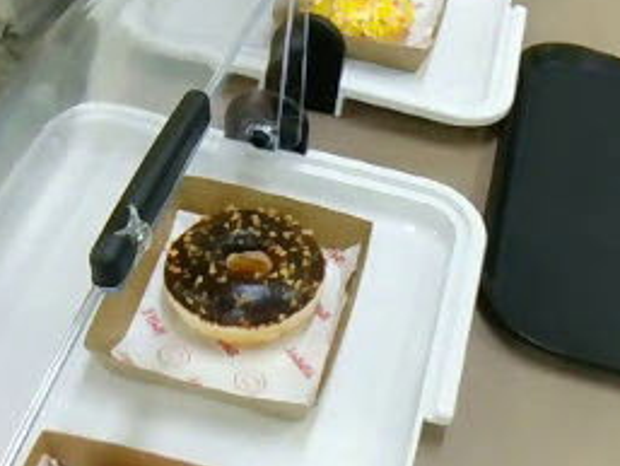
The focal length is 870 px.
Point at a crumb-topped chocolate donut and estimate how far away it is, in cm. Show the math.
Pixel: (244, 269)
Edge pixels: (165, 276), (322, 276)
Apparent size = 322 - 165 = 157 px
Physical size ≈ 9.1 cm
Depth = focal length * physical size / apparent size = 870 * 9.1 / 157 = 50.4 cm
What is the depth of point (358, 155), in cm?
61.9
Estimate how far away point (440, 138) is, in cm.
64.0
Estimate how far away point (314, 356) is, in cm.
50.0
